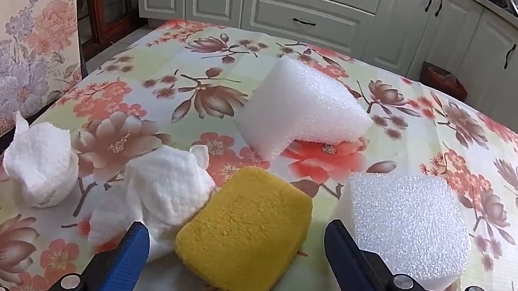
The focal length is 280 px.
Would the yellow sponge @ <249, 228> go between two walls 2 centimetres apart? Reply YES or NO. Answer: NO
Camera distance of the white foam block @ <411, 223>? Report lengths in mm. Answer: Around 108 millimetres.
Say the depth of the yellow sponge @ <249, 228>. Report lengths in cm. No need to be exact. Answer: 13 centimetres, roughly.
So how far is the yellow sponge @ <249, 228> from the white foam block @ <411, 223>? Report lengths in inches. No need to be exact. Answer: That's roughly 3 inches.
